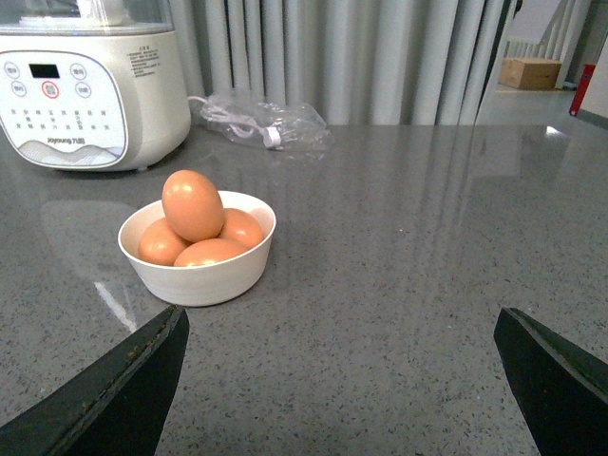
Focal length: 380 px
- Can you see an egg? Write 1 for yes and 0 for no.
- 1
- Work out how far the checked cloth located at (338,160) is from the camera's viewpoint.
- I don't see a checked cloth.
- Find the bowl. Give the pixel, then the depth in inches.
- (204,280), 9.9 inches
